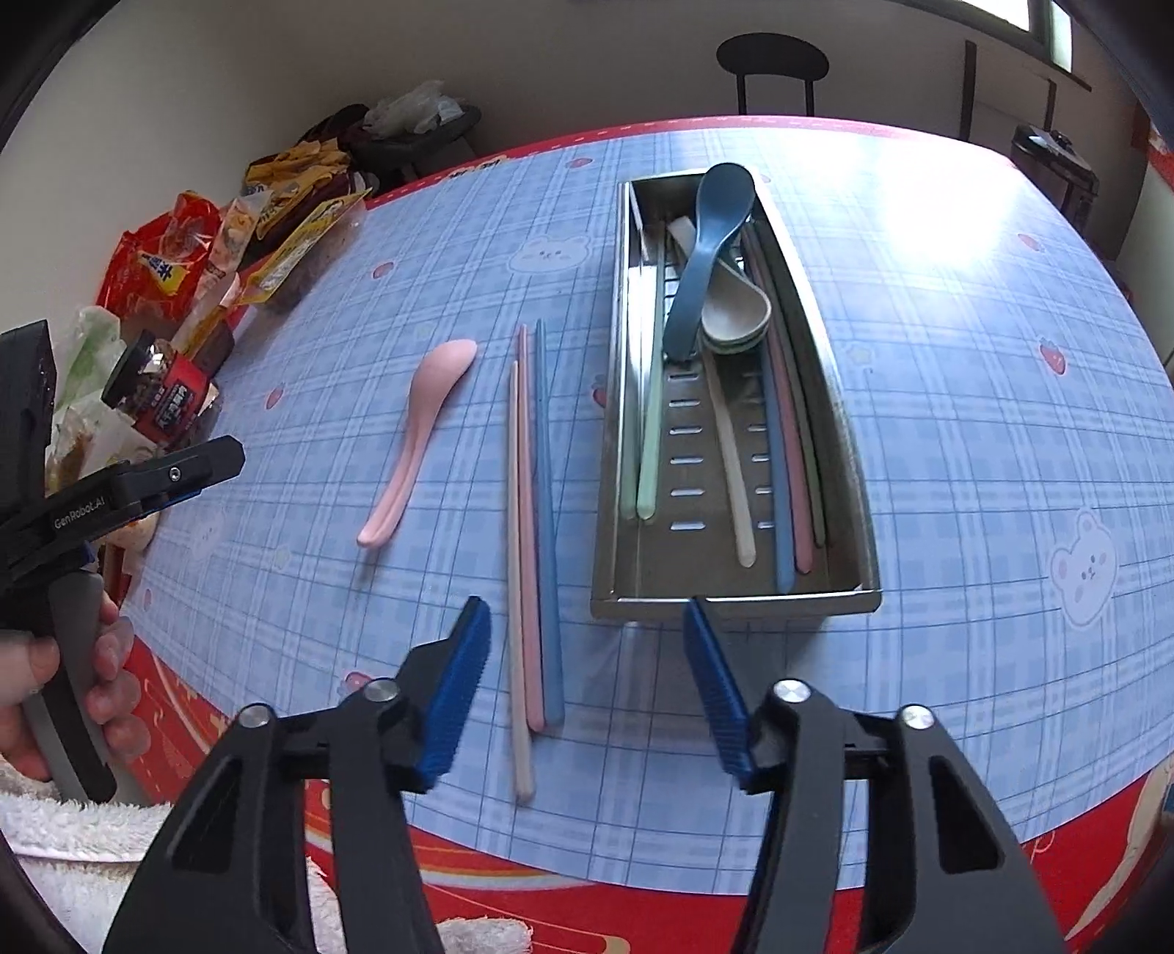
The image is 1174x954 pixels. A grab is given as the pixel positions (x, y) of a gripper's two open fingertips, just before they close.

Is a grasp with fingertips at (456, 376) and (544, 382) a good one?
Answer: No

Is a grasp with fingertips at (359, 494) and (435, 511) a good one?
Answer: No

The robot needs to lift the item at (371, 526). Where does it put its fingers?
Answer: [[405, 406], [454, 412]]

